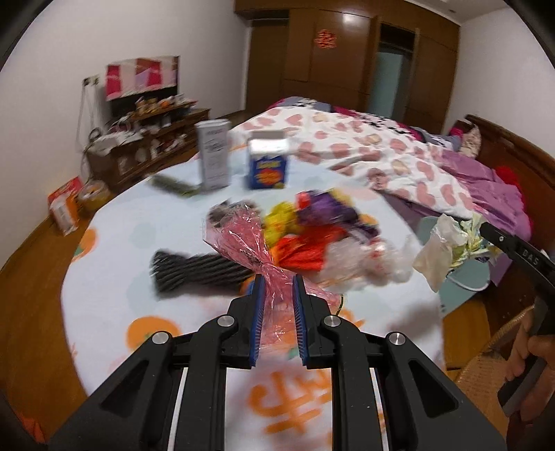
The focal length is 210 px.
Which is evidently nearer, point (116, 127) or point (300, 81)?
point (116, 127)

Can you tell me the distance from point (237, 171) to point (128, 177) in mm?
1502

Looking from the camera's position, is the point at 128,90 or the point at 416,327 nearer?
the point at 416,327

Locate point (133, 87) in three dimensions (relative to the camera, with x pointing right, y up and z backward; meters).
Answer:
(-1.337, 1.303, -1.312)

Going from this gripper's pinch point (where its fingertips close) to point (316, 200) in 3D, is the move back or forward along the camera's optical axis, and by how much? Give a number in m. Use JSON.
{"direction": "forward", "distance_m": 0.126}

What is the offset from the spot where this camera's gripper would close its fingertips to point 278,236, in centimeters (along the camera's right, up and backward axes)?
(0.0, 2.4, -15.7)

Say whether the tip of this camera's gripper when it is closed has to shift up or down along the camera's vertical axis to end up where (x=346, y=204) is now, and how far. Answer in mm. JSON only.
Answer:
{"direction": "up", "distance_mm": 68}

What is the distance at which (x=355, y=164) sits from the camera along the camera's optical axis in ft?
2.75

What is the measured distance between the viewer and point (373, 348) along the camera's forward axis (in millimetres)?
64

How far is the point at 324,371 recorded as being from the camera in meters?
0.17

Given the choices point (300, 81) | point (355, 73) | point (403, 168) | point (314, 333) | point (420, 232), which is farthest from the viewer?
point (300, 81)

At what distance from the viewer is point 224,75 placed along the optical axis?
2843 mm

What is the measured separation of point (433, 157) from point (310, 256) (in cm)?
132.4

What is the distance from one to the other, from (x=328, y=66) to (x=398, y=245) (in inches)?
131.09

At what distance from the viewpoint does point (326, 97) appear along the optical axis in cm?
281.8

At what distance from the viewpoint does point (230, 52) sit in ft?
8.71

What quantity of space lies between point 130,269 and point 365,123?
4.604 ft

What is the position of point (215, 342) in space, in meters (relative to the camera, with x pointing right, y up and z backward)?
(-0.021, -0.039, -0.063)

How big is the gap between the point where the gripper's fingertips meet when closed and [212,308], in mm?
123

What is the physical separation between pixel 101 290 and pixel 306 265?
0.883ft

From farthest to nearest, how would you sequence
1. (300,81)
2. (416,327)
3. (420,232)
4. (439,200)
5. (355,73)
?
(300,81) > (355,73) > (439,200) > (420,232) > (416,327)

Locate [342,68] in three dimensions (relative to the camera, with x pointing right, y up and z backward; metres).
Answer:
(0.962, 2.378, -2.423)

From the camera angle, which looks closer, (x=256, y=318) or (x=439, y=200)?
(x=256, y=318)

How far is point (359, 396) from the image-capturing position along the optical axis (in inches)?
1.60

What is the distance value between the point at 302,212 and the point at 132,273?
0.24 meters

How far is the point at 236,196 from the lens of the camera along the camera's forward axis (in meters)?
0.39

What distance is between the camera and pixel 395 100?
3037 mm
